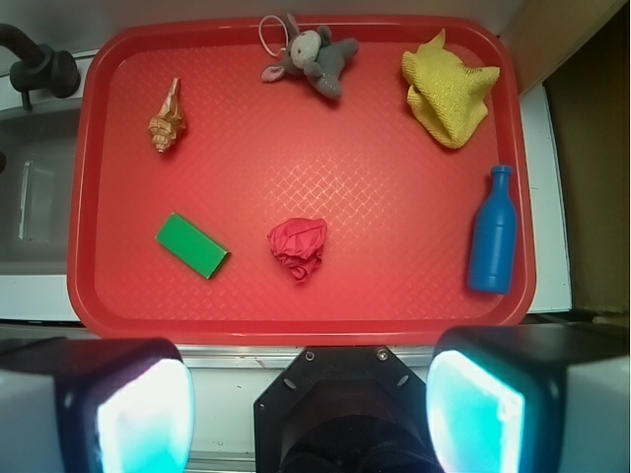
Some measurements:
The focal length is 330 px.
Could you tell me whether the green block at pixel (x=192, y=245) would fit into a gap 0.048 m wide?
yep

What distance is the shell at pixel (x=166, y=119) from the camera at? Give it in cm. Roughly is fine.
Maybe 28 cm.

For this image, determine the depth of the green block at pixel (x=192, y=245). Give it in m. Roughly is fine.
That's 0.29 m.

